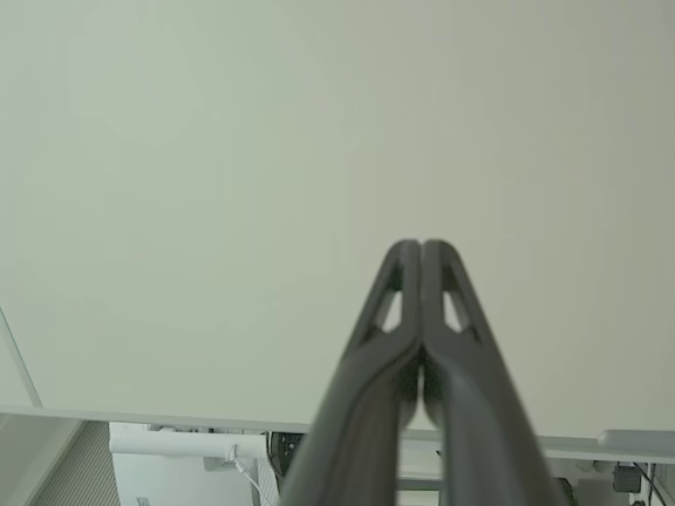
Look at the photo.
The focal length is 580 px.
[INFO] the surface at (114,98) camera depth: 0.757 meters
[INFO] Distance (the surface at (43,69), the surface at (424,141)): 0.480 meters
[INFO] Distance (the surface at (82,150), the surface at (114,98)): 0.094 meters
[INFO] camera range to the surface at (196,451): 1.174 meters
[INFO] farther target (the surface at (43,69), the surface at (116,298)): The surface at (116,298)
[INFO] the surface at (130,60) distance from lens: 0.726 meters
[INFO] the surface at (130,60) to the surface at (196,451) dist: 0.764 meters
